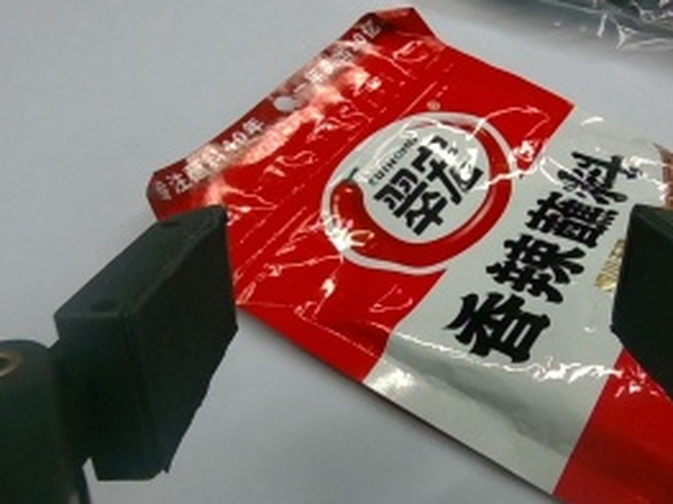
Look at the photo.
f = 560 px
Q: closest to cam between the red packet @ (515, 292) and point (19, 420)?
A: Point (19, 420).
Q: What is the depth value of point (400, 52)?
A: Around 24.4 centimetres.
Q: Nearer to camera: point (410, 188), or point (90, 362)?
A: Point (90, 362).
